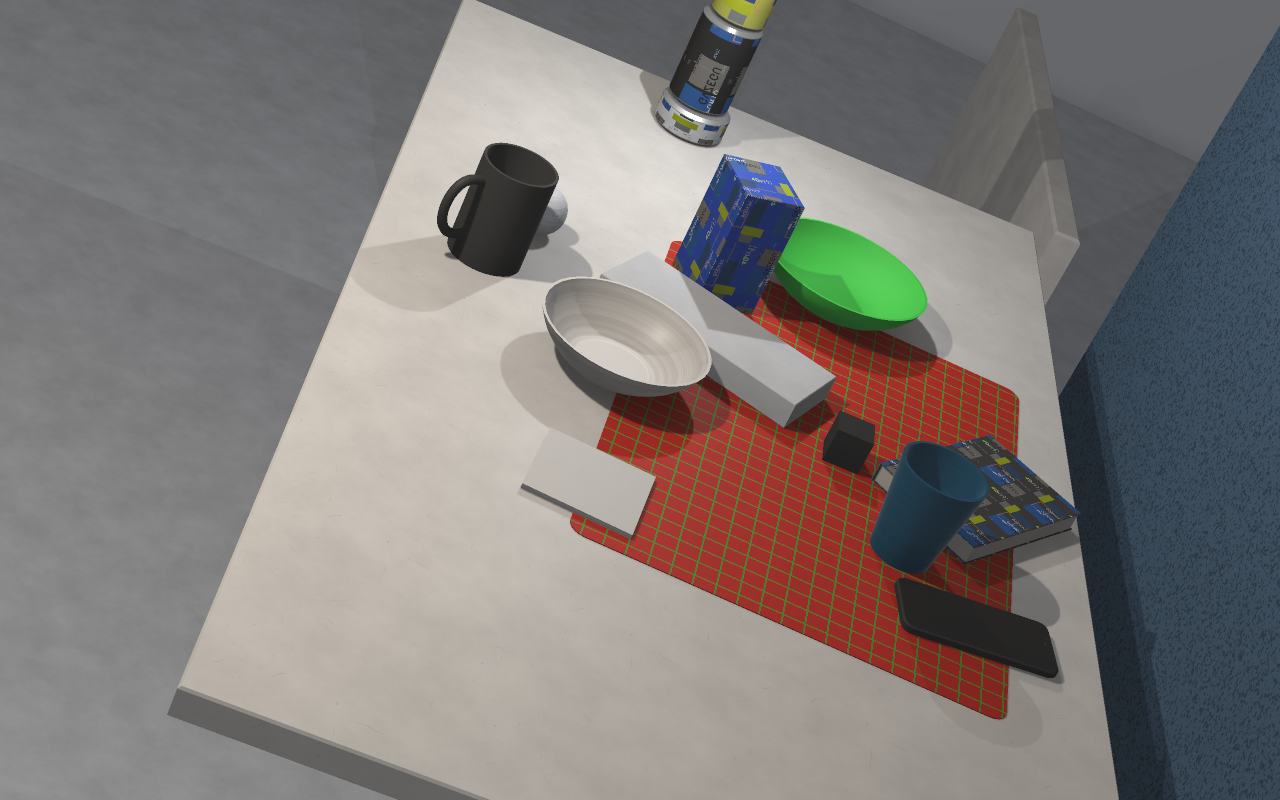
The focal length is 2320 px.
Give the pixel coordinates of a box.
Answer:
(734, 343)

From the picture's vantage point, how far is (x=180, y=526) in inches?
116.07

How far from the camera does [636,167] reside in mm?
2570

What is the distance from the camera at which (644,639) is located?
1858 millimetres

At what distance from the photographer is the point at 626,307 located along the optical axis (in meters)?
2.236

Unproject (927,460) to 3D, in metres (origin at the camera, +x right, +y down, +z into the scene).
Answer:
(0.262, 0.055, 2.111)

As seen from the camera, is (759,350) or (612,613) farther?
(759,350)

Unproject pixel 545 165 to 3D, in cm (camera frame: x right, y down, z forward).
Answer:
(-9.2, -22.7, 224.9)

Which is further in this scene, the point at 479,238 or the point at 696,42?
the point at 696,42

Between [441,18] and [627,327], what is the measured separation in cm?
244.6

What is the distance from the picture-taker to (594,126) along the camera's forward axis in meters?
2.615

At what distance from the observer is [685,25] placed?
16.501ft

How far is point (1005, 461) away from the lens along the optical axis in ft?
7.545

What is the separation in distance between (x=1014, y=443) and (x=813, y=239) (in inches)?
12.91

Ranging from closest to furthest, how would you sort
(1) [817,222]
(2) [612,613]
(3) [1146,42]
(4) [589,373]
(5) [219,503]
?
(2) [612,613] < (4) [589,373] < (1) [817,222] < (5) [219,503] < (3) [1146,42]

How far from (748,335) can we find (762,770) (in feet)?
2.015

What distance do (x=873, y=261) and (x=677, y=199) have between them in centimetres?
22.5

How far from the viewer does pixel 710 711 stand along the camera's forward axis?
5.954ft

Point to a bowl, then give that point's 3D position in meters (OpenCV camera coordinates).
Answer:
(623, 337), at (-0.016, -0.060, 2.228)
